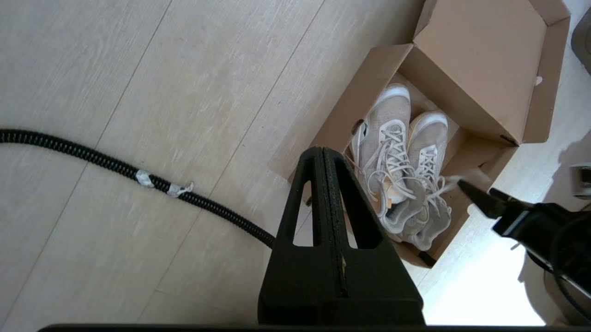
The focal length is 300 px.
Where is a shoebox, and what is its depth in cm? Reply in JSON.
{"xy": [479, 65], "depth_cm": 52.5}
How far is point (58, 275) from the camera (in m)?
0.543
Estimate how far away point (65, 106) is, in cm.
47.2
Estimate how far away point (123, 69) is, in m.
0.478
